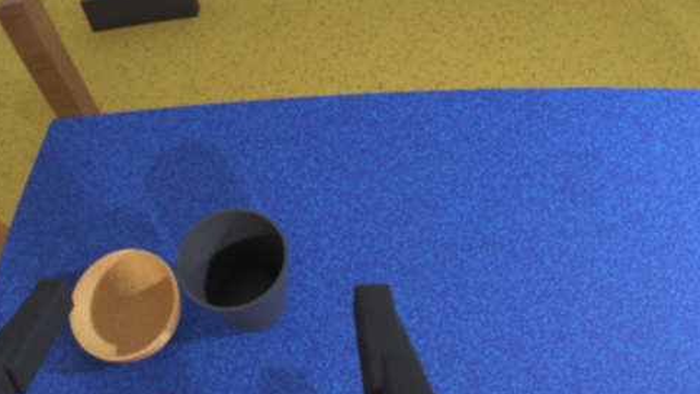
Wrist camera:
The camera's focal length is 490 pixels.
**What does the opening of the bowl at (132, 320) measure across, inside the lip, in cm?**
10.0

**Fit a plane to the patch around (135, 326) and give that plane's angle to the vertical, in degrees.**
90

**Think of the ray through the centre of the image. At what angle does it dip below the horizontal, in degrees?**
56

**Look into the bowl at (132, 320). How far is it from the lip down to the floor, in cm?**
4.2

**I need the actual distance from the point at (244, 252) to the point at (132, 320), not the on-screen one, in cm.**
12.9

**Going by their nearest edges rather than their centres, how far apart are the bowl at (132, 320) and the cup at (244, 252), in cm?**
1.8

